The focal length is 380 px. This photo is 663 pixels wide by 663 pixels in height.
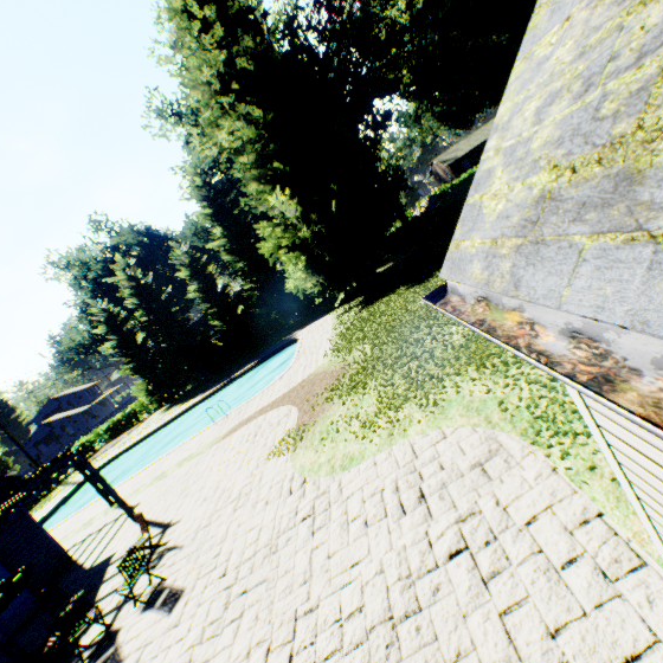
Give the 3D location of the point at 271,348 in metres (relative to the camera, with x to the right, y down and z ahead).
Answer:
(-4.75, 1.34, 30.78)

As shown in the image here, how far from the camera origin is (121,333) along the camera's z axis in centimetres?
3709

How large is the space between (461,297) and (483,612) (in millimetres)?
3600

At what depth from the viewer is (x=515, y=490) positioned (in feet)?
17.0

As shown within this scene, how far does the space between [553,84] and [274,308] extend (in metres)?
34.2

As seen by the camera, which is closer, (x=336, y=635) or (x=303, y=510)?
(x=336, y=635)

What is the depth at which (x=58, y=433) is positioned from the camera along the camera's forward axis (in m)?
72.9

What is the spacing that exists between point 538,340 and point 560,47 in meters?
1.68

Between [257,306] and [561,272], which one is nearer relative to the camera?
[561,272]

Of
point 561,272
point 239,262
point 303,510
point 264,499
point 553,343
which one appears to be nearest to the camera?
point 561,272

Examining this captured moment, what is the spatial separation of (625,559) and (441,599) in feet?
6.68

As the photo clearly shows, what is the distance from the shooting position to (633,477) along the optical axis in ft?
8.07

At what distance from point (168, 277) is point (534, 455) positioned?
56.5 m

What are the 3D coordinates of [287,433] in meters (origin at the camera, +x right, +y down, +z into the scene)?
(-1.38, 3.23, 12.18)

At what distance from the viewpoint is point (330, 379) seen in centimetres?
1449

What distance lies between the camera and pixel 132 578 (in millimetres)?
8520

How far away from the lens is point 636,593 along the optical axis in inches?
135

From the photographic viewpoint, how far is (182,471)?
51.3ft

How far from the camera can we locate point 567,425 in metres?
5.59

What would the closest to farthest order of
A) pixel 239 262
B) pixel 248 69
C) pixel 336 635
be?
1. pixel 336 635
2. pixel 248 69
3. pixel 239 262

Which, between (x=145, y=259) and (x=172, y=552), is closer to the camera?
(x=172, y=552)

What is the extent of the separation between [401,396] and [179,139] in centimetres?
4102

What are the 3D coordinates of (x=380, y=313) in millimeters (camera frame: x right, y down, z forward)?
(2477, -935, 18752)
